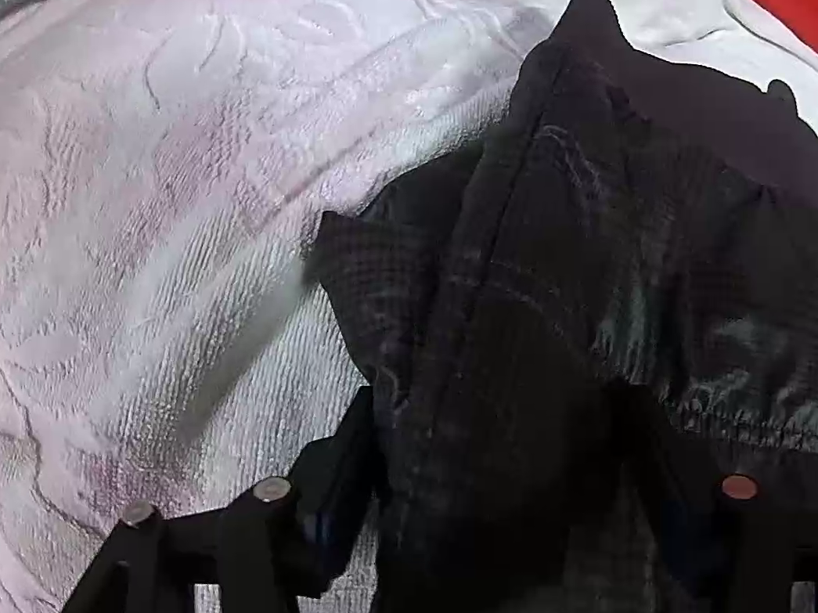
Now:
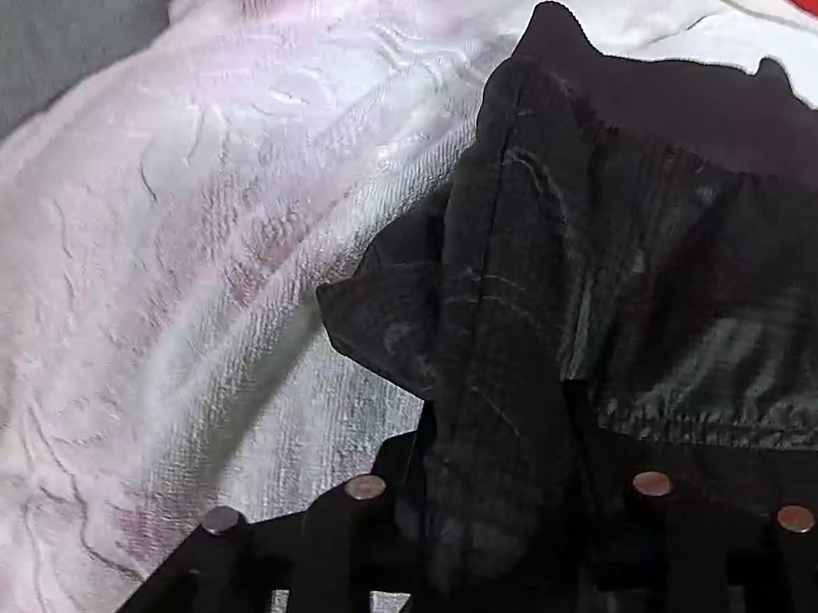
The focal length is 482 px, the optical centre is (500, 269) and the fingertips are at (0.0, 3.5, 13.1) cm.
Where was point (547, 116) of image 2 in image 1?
[582, 96]
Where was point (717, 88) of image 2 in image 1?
[736, 99]
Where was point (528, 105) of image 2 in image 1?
[565, 84]
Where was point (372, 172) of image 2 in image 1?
[402, 115]
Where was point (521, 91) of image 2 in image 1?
[559, 71]
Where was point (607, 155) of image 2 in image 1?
[640, 143]
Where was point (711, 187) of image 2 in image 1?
[733, 193]
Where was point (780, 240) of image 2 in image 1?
[791, 255]
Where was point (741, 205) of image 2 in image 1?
[760, 216]
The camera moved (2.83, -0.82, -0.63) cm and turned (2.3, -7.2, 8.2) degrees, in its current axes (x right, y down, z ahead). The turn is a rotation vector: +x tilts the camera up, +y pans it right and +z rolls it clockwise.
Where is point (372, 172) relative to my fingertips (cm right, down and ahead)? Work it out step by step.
Match in image 1: (402, 115)
Lens distortion: small
With the camera's turn undone = (402, 115) rotated by (-2.3, 7.2, -8.2) degrees = (446, 150)
Parallax in x = 446 − 372 = 74 px
Pixels from centre = 446 − 500 = -54 px
Depth = (focal length × move right − pixels from centre × move ahead) ÷ parallax = (482 × 2.83 − (-54) × (-0.63)) ÷ 74 = (1364.06 − 34.02) ÷ 74 = 1330.04 ÷ 74 = 18.0 cm
Right of the camera ≈ -4.9 cm
Down from the camera ≈ -3.8 cm
From the fingertips = (right, down, depth) − fingertips = (-4.9, -3.8, 18.0) − (0.0, 3.5, 13.1) = (-4.9, -7.3, 4.9) cm
Between the fingers? no
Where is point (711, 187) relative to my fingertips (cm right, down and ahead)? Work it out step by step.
Match in image 1: (733, 193)
Lens distortion: too large to triangulate
Estimated depth ≈ 15.3 cm
Right of the camera ≈ 7.3 cm
Down from the camera ≈ -2.8 cm
From the fingertips = (right, down, depth) − fingertips = (7.3, -2.8, 15.3) − (0.0, 3.5, 13.1) = (7.3, -6.3, 2.2) cm
Between the fingers? no
